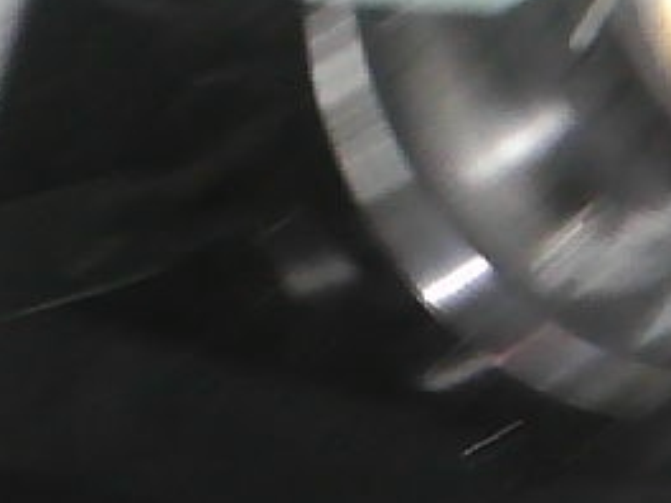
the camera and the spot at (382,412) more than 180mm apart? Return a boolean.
True
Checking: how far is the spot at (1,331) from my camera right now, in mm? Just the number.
240
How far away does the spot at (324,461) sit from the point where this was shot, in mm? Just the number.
265
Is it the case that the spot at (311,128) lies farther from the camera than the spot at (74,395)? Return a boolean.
True
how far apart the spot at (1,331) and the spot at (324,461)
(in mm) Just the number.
73
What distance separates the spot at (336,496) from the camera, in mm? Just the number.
264
